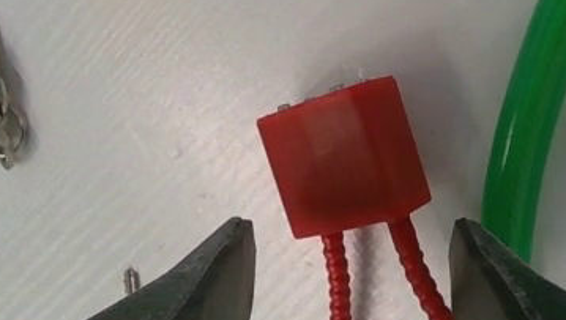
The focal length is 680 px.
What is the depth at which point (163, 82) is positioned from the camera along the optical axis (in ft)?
0.634

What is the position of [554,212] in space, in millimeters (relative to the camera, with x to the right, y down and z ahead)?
(61, 12, 147)

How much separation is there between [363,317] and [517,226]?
5.1 cm

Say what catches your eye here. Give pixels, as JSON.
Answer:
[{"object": "red cable lock", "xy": [346, 156]}]

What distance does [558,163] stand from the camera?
0.144 meters

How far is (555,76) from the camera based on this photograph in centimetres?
13.4

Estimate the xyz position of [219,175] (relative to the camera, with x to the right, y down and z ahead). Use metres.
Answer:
(-0.017, 0.004, 0.189)

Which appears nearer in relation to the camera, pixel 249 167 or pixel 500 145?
pixel 500 145

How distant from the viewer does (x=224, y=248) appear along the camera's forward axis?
0.119 metres

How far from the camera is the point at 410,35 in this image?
156 mm

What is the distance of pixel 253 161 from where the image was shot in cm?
18.3

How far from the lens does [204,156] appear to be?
191 millimetres

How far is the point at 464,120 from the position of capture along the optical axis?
153 mm

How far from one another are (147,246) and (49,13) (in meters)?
0.075

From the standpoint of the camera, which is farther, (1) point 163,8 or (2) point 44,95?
(2) point 44,95

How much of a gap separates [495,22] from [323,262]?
2.95 inches

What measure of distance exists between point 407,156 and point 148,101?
8.3 centimetres

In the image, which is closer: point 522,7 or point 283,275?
point 522,7
